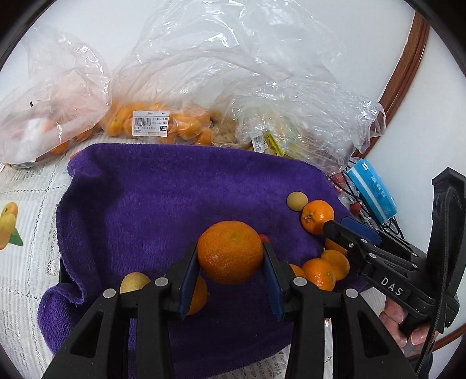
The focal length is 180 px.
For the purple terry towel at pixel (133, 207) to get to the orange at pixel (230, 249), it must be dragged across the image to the right.
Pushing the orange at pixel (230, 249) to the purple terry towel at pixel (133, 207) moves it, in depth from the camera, farther
